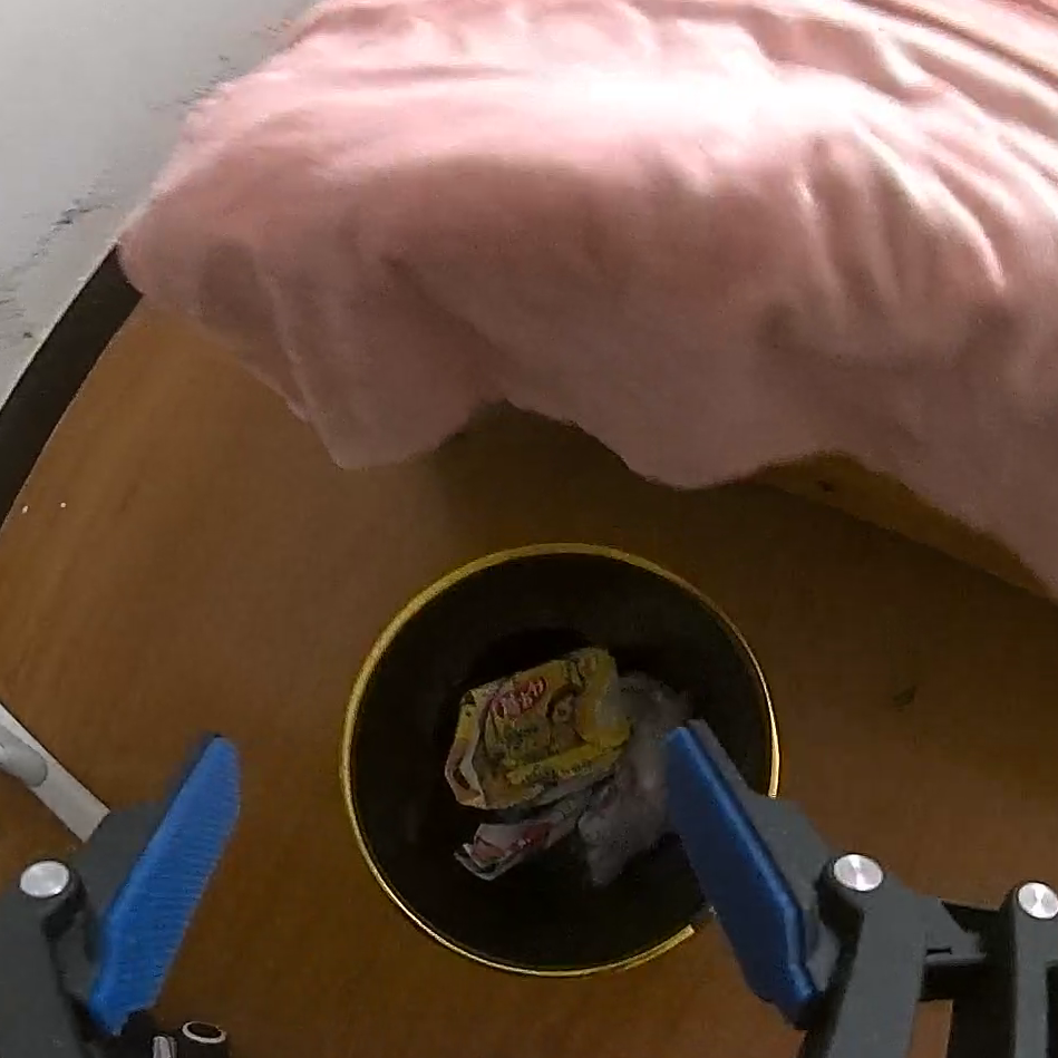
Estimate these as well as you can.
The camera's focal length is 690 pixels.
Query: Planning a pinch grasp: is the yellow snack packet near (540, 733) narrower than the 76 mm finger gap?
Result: No
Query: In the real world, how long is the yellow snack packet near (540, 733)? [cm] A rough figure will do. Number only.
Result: 14
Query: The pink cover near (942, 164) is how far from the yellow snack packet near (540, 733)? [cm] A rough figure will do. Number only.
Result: 46
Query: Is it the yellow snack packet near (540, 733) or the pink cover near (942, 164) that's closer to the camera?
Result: pink cover
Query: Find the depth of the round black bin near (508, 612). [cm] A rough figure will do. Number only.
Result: 46
